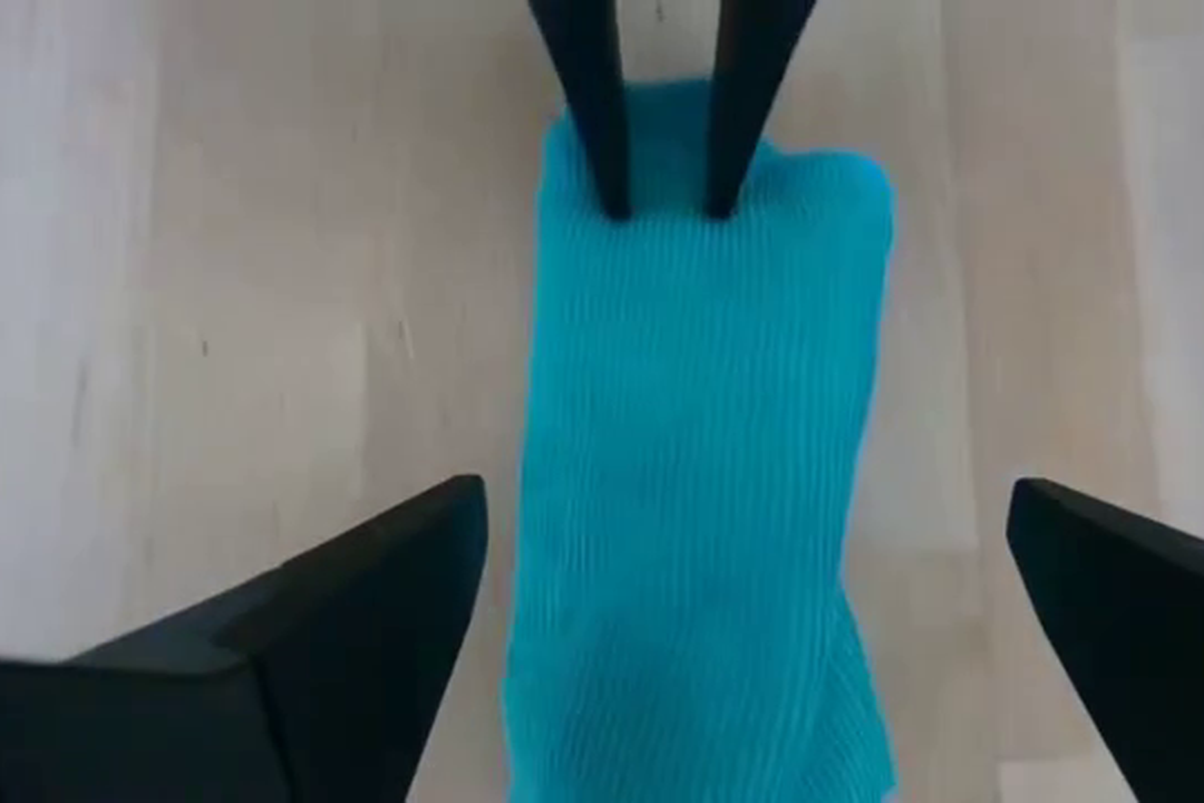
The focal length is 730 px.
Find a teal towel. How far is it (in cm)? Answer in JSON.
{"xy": [690, 694], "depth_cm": 14.8}
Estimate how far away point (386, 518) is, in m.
0.090
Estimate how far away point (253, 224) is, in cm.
15.8
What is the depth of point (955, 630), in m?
0.171
